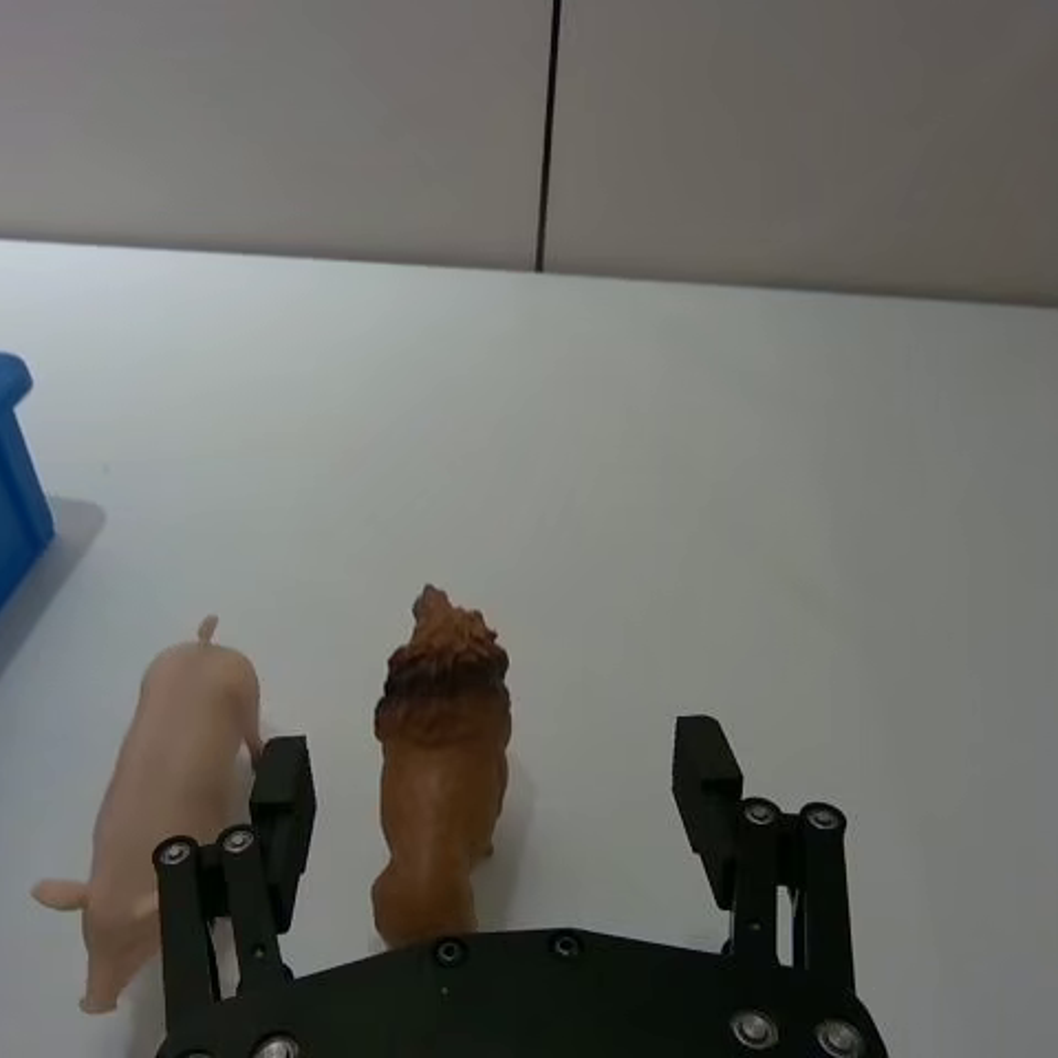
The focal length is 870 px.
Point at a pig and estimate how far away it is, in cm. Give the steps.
Location: (199, 695)
Endpoints: (85, 945), (237, 653)
Size in pixels = √((237 - 85)² + (945 - 653)²) = 329 px
Physical size ≈ 7.8 cm
Distance = focal length × physical size / size in pixels = 870 × 7.8 / 329 = 20.6 cm
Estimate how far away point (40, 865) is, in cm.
23.4
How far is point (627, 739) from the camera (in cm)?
26.8
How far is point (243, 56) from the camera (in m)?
0.46
